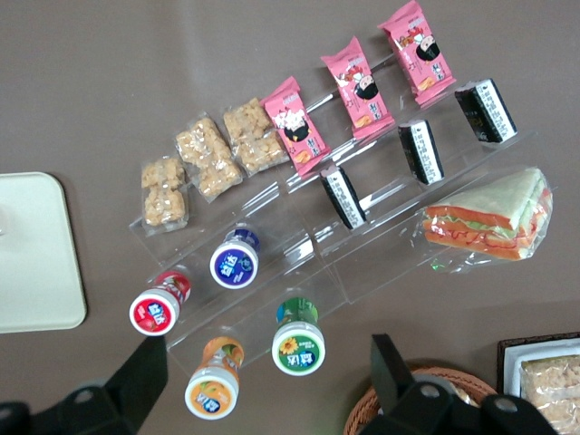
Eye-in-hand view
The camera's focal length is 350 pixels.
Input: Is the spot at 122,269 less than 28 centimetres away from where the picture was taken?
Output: Nope.
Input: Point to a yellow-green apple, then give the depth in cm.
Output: This photo doesn't show any yellow-green apple.
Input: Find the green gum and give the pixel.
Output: 298,343
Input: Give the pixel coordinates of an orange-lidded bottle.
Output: 213,385
